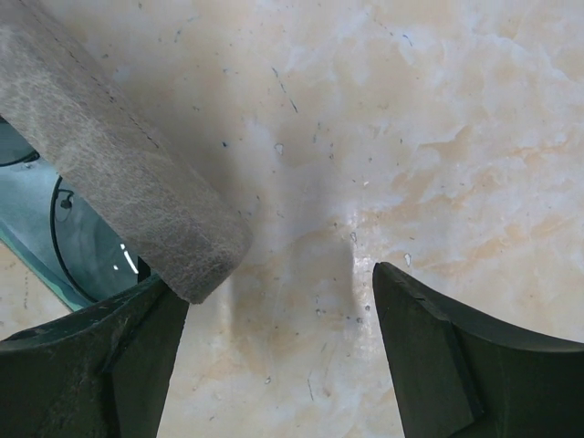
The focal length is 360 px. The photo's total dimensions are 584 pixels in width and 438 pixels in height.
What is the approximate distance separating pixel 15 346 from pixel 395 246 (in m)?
0.154

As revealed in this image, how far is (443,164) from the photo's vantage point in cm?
17.9

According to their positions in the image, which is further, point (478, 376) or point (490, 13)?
point (490, 13)

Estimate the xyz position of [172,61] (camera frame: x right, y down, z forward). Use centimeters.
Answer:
(-5.6, -7.6, 16.8)

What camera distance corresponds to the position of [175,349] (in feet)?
0.428

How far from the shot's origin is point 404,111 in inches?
6.94

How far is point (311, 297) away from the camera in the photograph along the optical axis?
178 mm

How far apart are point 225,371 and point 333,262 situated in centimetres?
7.6

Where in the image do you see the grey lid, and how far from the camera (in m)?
[119, 164], 0.088 m

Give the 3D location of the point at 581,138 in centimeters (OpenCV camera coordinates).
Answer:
(15.0, -4.3, 18.3)

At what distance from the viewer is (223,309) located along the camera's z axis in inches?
6.90

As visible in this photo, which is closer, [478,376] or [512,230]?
[478,376]

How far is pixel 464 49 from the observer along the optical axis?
0.177 meters

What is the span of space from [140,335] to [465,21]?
0.654 ft

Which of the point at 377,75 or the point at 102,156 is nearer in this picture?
the point at 102,156

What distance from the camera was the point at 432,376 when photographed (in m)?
0.092

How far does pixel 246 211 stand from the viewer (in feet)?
0.569
